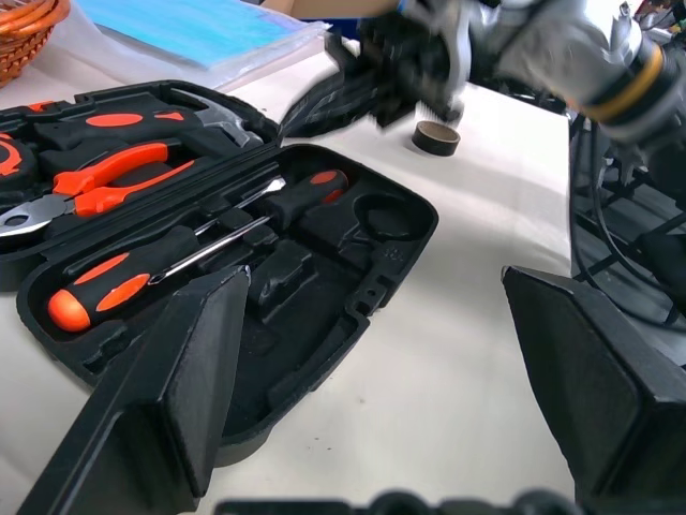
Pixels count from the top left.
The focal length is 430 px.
How far off is the spot at pixel (327,387) from whoever took this picture? Round it.
Answer:
around 21 cm
In the actual world, the spot at pixel (119,287) is how far from the spot at pixel (637,495)? Round it.
Answer:
around 21 cm
In this picture, how far from the camera is the spot at pixel (161,167)? Round it.
Answer:
around 29 cm
What's nearer the camera in this picture, the spot at pixel (119,287) or the spot at pixel (475,166)?
Answer:
the spot at pixel (119,287)
Where along the depth axis is the spot at pixel (322,98), counting from the camera? Round it.
Answer:
around 28 cm
Is the camera closer to the spot at pixel (637,495) than to the spot at pixel (310,327)? Write 1 for yes and 0 for no.
Answer:
1
Distance from the spot at pixel (161,167) to the spot at pixel (322,98)? Round it.
Answer:
around 12 cm
